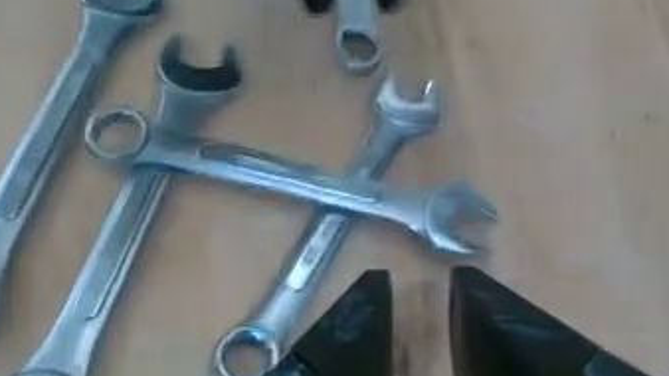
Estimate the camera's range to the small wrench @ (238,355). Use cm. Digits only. 15.5
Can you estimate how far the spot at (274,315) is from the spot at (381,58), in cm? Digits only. 9.4
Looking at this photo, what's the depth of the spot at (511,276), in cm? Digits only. 18.3
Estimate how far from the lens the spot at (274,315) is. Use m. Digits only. 0.158
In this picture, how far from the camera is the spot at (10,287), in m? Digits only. 0.149
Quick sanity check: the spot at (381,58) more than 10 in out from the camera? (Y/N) N.
